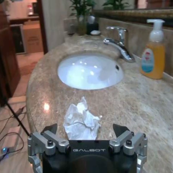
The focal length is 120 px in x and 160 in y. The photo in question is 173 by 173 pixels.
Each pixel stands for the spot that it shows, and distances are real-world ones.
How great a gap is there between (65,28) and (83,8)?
395 mm

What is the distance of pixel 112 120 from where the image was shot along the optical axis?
0.307 meters

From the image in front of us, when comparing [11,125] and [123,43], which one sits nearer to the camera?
[123,43]

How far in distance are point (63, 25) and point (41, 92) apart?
129.7 centimetres

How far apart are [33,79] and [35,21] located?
4111mm

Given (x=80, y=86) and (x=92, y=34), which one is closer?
(x=80, y=86)

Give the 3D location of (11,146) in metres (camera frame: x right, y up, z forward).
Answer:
(-0.793, -0.480, 1.180)

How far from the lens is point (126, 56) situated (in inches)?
24.73

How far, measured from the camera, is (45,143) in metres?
0.126

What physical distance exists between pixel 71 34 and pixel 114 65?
3.067 ft

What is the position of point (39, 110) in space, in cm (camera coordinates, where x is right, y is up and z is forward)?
(-14.1, -5.5, 34.5)

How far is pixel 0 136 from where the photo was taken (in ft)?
4.291

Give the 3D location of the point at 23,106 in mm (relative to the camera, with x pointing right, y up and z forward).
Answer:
(-963, -225, 1727)

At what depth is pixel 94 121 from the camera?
0.289m

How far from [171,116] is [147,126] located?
77 millimetres

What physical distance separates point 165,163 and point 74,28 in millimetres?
1370

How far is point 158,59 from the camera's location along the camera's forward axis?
445mm

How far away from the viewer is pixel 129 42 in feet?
2.410

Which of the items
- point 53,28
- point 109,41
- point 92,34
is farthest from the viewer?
point 53,28

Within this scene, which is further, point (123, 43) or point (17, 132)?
point (17, 132)

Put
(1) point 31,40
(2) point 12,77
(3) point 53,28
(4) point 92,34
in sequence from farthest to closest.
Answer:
(1) point 31,40, (2) point 12,77, (3) point 53,28, (4) point 92,34

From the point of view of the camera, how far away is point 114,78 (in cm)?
51.8

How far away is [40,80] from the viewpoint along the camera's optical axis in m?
0.499
